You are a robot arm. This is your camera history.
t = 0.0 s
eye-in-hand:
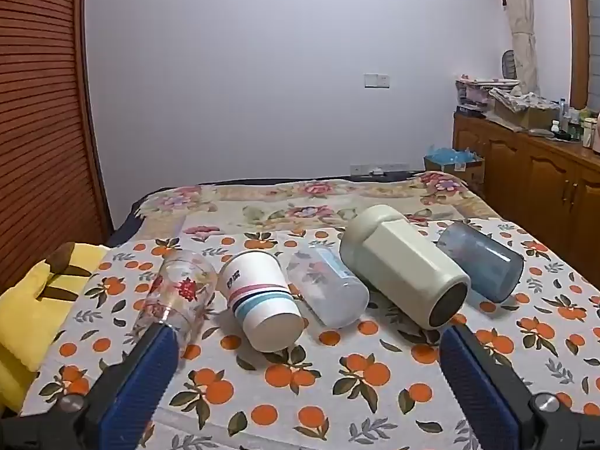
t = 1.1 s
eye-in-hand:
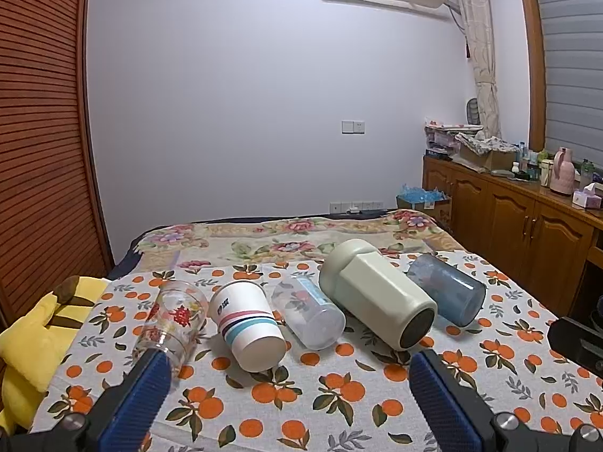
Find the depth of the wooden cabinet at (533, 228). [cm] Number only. 130.0
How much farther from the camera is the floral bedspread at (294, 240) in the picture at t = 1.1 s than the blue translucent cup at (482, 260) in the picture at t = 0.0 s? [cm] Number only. 98.5
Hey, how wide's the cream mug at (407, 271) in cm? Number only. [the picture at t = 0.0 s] 7.3
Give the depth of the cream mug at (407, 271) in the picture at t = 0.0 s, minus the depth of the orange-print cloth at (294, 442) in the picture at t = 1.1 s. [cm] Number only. 8.8
